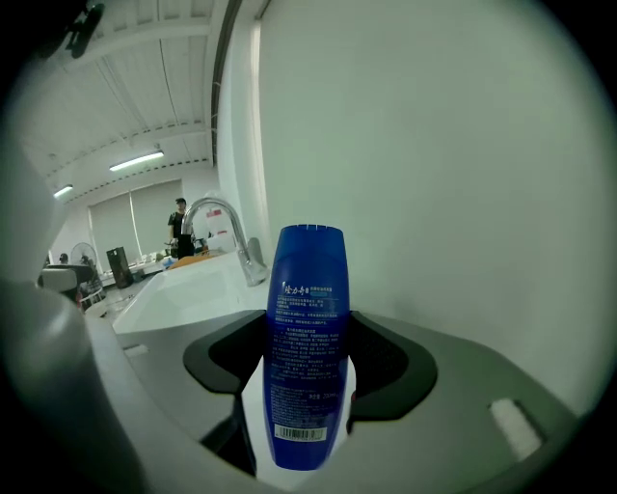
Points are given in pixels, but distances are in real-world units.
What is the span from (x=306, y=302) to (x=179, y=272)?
2.775 ft

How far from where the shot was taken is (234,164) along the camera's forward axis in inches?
22.13

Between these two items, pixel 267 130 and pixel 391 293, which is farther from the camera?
pixel 267 130

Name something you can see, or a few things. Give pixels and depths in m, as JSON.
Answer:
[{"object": "blue bottle", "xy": [307, 290], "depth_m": 0.077}]

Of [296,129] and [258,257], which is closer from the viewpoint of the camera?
[258,257]

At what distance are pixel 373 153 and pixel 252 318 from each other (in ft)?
1.009

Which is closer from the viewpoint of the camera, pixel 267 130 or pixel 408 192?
pixel 408 192

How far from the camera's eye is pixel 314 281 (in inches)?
3.11

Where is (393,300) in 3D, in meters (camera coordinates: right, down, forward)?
(0.177, 0.125, 0.270)

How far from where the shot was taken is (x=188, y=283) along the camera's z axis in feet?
1.660

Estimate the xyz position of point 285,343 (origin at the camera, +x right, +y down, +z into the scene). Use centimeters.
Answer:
(-1.3, 5.5, 6.9)

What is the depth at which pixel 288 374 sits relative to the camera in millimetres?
63

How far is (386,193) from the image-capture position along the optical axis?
24.3cm

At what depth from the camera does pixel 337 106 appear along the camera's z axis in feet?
0.860

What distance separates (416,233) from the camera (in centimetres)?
21.3

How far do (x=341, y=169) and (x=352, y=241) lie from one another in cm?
17.1

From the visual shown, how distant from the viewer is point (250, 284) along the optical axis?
0.396 meters

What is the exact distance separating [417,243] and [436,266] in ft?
0.163
